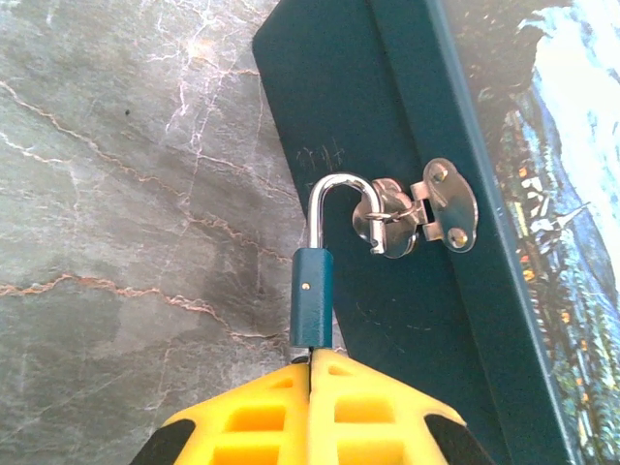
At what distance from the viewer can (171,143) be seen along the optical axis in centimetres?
12.2

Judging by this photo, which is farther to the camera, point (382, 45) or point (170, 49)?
point (170, 49)

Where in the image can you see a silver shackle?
[336,178]

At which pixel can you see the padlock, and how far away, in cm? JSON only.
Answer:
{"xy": [312, 295], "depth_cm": 9.2}

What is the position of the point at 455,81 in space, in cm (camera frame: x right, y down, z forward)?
(3.2, -3.3, 8.2)

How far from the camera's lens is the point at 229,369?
0.120 metres

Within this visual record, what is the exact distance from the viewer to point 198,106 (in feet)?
0.422

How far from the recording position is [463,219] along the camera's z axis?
0.280 ft

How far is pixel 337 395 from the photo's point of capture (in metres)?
0.072

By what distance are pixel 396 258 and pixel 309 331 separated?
3.2 cm

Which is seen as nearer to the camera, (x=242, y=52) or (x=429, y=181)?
(x=429, y=181)

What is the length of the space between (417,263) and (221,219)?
0.210ft

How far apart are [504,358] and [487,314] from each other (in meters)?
0.011

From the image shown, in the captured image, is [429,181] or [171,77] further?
[171,77]

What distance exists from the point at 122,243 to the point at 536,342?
0.109 m

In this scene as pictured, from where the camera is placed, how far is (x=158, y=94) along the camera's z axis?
122 millimetres

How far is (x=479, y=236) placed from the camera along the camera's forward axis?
0.279 feet

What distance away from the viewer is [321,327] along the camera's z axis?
89 mm

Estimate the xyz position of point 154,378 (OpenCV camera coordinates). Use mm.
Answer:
(-43, 42, 109)
